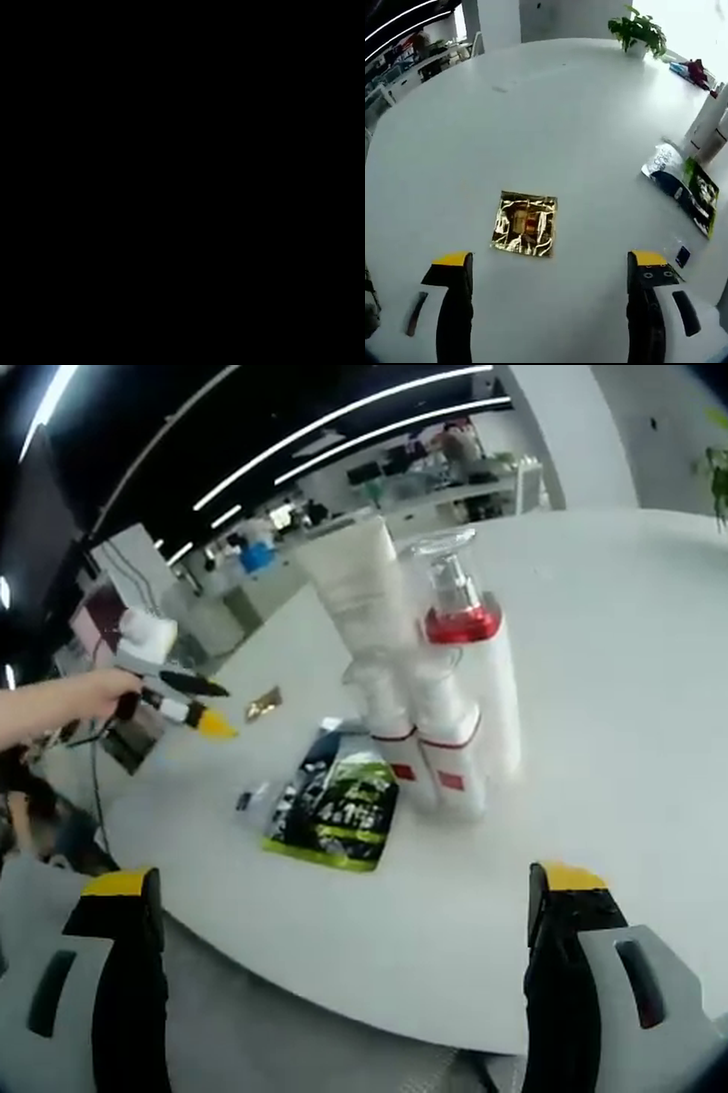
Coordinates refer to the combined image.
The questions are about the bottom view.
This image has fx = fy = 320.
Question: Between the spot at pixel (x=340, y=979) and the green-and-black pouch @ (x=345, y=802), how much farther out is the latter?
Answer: 10.7 cm

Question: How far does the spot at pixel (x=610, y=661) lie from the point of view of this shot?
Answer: 24.5 cm

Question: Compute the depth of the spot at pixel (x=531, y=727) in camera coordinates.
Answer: 23.9 cm

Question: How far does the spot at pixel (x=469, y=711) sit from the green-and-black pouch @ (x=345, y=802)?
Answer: 14.8 cm

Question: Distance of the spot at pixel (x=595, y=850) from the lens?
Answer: 15.0 cm

